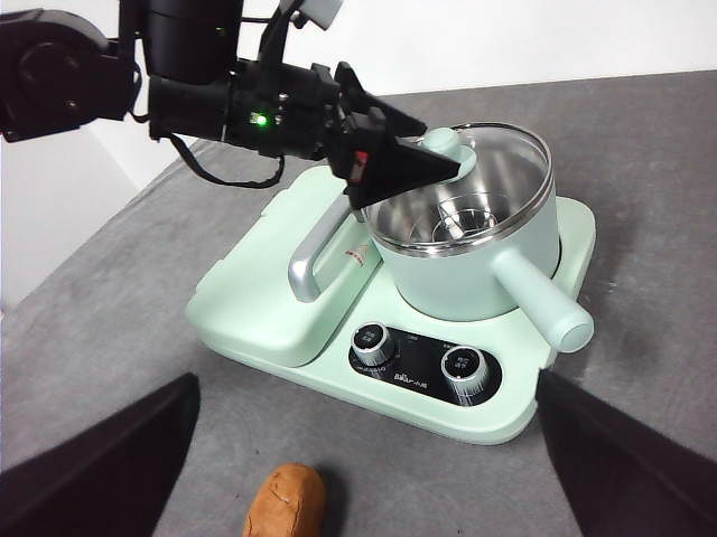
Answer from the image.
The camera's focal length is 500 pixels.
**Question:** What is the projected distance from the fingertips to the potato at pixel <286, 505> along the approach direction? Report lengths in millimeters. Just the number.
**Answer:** 180

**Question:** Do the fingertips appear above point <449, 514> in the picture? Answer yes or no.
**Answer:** yes

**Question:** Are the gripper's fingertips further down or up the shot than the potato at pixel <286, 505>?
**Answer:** up

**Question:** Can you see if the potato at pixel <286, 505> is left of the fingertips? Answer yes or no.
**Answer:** yes

